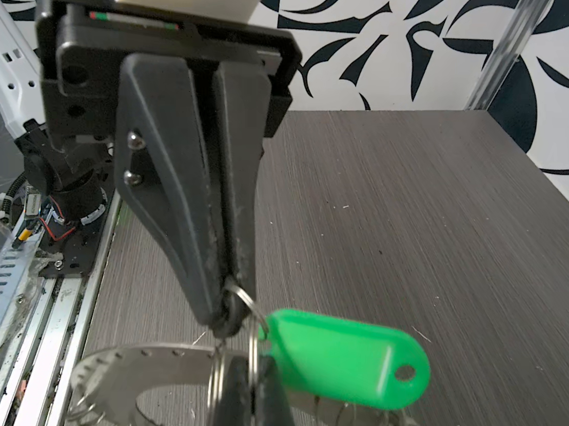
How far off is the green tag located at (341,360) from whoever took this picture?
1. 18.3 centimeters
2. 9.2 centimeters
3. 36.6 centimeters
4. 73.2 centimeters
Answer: 2
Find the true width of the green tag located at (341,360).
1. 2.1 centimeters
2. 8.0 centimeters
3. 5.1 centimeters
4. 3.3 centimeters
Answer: 1
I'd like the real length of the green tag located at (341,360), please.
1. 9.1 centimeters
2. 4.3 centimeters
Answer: 2
